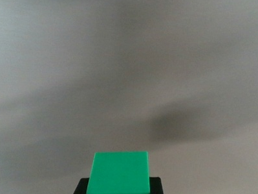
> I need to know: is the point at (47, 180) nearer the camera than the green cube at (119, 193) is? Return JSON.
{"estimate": false}
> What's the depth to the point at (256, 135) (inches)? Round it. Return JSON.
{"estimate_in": 8}
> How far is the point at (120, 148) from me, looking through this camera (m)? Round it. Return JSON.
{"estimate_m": 0.23}
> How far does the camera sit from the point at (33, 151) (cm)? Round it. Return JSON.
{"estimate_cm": 24}
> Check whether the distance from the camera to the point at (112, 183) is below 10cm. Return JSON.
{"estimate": false}
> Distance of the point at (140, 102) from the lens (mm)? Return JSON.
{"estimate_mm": 200}
